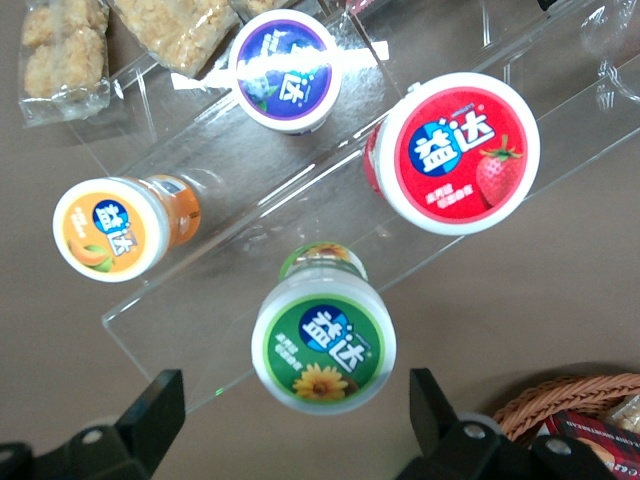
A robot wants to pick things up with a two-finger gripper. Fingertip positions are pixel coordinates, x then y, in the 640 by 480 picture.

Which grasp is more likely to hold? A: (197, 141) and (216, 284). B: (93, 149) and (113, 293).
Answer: B

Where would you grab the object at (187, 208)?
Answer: [[109, 159], [157, 283]]

